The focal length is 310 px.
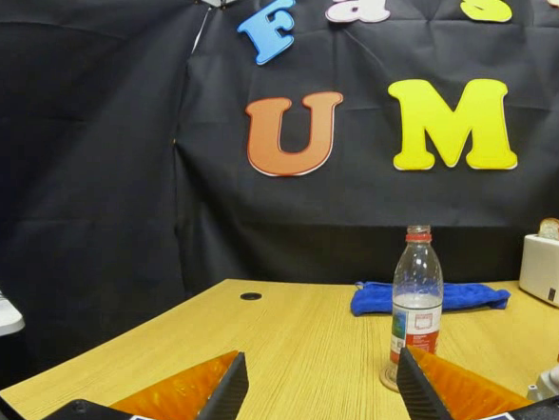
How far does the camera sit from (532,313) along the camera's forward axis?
388 millimetres

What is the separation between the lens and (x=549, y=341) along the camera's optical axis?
0.28m

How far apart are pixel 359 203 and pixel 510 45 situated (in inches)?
29.46

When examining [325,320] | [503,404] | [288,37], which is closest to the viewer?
[503,404]

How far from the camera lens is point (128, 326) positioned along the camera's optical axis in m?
0.76

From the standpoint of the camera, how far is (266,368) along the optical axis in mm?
348

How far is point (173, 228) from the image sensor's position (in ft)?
3.04

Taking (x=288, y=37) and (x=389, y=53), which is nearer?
(x=389, y=53)

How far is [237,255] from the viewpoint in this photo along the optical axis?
880 mm

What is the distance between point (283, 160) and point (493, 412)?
0.80 m

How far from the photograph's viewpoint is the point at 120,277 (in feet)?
2.52

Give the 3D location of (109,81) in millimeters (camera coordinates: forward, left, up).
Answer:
(765, 546, 457)

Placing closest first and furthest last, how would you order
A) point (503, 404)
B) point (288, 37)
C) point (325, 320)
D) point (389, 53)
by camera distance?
point (503, 404) < point (325, 320) < point (389, 53) < point (288, 37)

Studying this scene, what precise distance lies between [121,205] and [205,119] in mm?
400

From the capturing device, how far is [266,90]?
0.88 metres

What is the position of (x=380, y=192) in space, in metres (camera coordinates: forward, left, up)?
(0.715, -0.247, 0.050)

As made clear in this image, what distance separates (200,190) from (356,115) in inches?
20.38

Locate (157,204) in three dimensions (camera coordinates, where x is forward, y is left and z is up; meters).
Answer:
(0.887, 0.379, 0.025)

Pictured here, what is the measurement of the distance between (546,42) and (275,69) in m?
0.90

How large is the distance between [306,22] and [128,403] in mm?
1141

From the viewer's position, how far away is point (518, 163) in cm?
57.9

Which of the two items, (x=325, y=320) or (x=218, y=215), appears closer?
(x=325, y=320)
